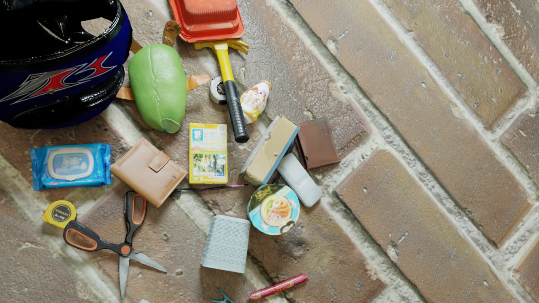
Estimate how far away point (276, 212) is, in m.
0.804
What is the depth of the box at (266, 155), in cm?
89.8
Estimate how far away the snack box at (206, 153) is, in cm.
89.2
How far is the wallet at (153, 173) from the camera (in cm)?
84.4
